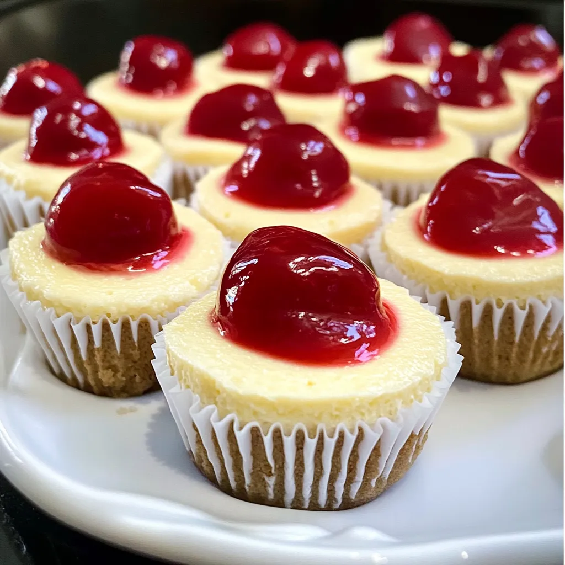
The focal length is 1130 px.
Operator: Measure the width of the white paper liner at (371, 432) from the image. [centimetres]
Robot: about 3.8 cm
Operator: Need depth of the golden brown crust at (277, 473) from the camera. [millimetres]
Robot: about 172 mm
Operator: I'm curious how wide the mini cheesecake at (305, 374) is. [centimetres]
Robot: about 4.4 cm
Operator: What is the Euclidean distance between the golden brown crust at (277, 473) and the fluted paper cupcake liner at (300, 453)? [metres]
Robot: about 0.006 m
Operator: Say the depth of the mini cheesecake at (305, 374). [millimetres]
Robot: about 165 mm
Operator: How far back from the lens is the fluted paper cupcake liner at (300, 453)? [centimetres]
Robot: about 16.9 cm
